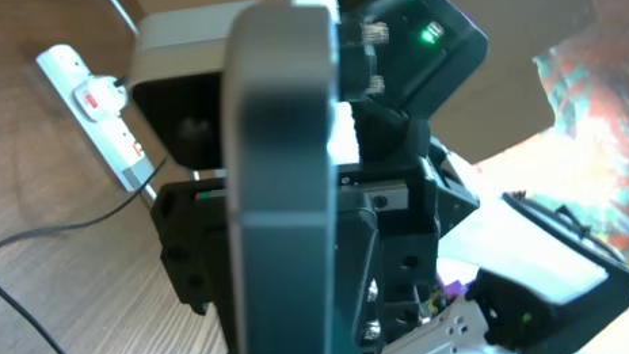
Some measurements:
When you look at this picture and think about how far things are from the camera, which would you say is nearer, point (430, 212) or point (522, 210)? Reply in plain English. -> That would be point (430, 212).
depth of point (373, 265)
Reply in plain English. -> Estimated at 127 mm.
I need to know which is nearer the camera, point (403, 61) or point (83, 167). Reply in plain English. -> That's point (403, 61).
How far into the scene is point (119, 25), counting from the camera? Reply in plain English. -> 755 mm, roughly.
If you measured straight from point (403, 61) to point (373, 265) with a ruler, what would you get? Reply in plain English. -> roughly 102 mm
